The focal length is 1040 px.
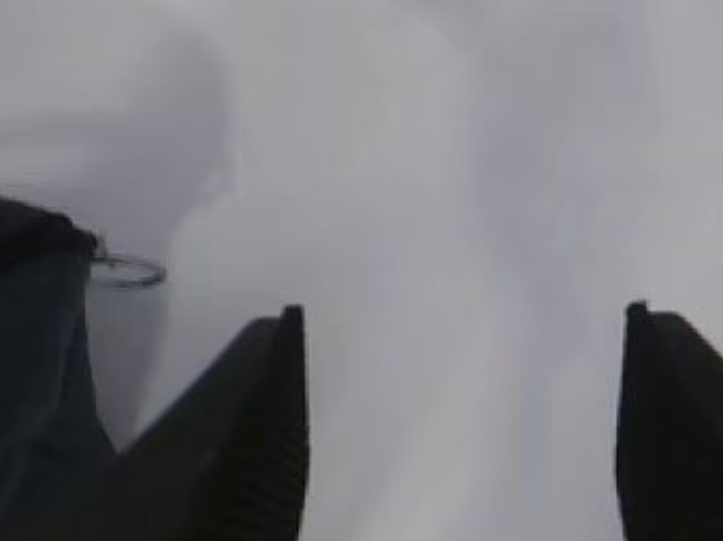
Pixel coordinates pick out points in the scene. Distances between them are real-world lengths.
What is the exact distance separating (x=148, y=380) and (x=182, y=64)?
121mm

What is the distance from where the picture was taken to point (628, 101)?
0.426 m

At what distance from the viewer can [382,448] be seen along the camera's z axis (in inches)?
14.99

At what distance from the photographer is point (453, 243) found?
0.402m

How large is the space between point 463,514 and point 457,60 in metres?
0.177

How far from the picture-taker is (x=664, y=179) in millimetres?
419

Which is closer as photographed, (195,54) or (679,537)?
(679,537)

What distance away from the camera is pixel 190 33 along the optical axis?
0.411 m

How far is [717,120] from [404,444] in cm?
19.0

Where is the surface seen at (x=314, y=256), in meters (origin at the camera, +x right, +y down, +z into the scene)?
(-0.017, -0.005, 0.395)

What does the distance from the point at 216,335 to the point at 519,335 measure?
0.365 ft

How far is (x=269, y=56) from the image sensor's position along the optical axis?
1.354 ft

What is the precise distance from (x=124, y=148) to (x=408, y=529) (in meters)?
0.172

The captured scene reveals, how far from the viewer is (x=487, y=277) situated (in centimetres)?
40.0

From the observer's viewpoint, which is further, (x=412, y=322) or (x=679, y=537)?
(x=412, y=322)

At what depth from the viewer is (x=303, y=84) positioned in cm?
41.1

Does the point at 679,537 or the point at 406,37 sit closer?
the point at 679,537

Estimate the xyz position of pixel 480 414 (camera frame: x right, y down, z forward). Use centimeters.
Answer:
(4.4, 5.2, 38.7)

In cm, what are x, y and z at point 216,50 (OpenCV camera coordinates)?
(-5.7, -8.6, 41.1)

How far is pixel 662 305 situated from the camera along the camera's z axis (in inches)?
15.97

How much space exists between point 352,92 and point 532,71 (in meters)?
0.076
